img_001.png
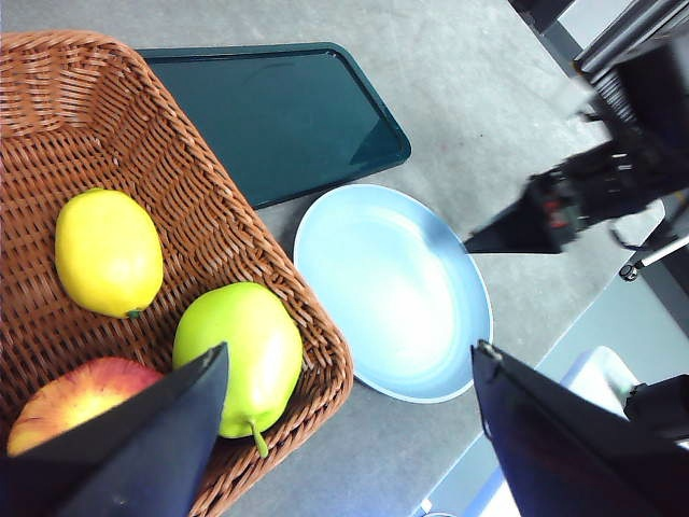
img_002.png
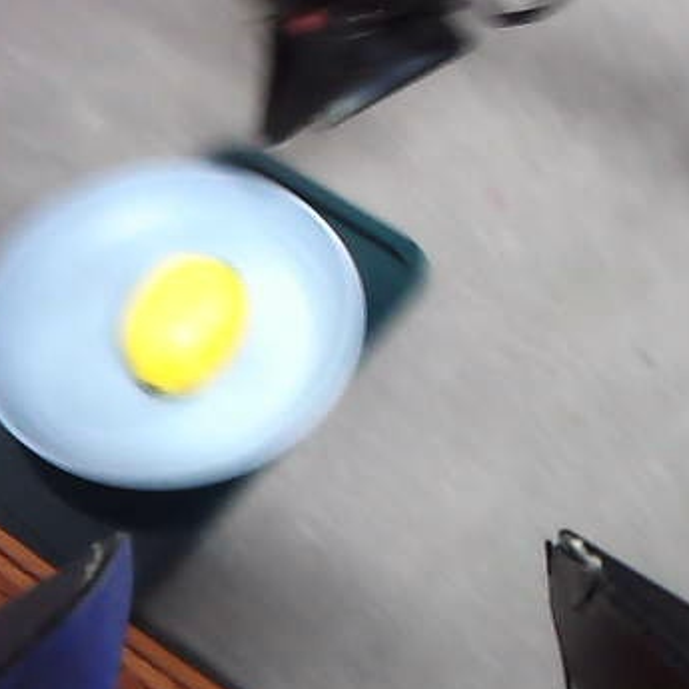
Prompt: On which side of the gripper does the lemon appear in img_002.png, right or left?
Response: left

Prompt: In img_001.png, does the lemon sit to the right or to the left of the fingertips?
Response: left

